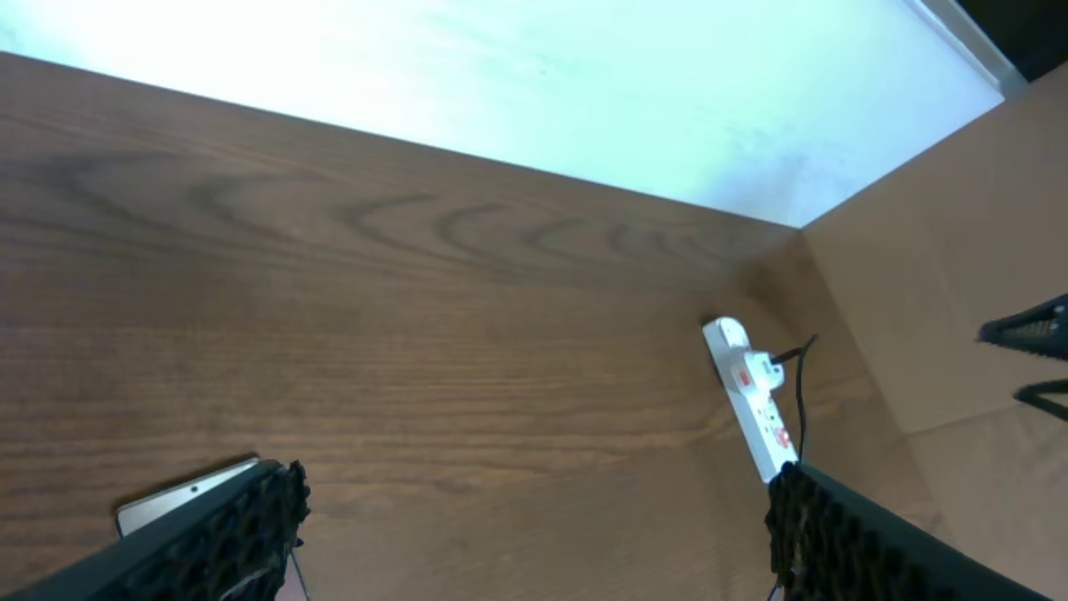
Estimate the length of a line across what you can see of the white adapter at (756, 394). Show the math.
Actual span ≈ 5.7 cm
Edge pixels: (733, 404), (778, 386)
Span in the image = sqrt((778 - 733)^2 + (404 - 386)^2) = 48 px
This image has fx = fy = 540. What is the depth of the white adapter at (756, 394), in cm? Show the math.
Distance from the camera = focal length * actual span / span in the image = 540 * 5.7 / 48 = 64.1 cm
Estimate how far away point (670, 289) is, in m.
0.713
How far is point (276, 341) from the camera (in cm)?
39.4
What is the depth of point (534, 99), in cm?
55.9
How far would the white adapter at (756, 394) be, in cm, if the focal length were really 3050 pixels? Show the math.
Distance from the camera = focal length * actual span / span in the image = 3050 * 5.7 / 48 = 362.2 cm
